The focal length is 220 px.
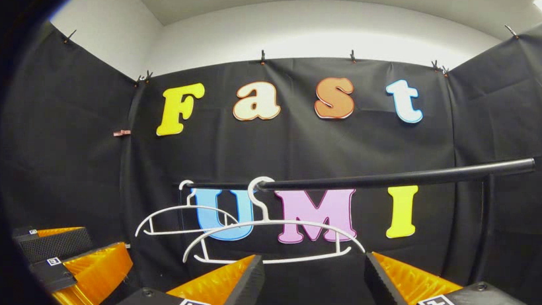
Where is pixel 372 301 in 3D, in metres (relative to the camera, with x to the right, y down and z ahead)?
(0.449, 0.832, 0.701)

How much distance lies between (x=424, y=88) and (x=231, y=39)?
159.8 centimetres

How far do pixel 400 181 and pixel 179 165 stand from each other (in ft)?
3.215

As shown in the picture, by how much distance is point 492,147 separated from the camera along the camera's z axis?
61.8 centimetres

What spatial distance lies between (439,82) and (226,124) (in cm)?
133.1

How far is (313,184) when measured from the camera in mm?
299

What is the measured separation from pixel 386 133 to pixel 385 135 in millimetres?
15

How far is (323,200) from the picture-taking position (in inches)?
33.41

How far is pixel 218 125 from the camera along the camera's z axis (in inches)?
39.44

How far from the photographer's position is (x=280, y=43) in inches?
60.84

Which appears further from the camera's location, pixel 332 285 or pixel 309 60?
pixel 309 60

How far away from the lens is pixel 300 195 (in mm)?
866

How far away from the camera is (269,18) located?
1660 millimetres

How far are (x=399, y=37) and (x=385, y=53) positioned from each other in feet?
2.511

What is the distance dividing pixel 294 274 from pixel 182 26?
8.234 feet

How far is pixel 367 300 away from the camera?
0.708 meters

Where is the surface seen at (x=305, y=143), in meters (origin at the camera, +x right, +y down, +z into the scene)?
(0.151, -0.047, 0.940)

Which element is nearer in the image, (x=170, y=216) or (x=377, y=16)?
(x=170, y=216)

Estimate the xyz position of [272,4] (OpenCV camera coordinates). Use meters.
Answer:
(-0.087, -1.760, 1.728)

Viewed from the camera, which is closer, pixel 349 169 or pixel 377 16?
pixel 349 169

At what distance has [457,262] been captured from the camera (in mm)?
626
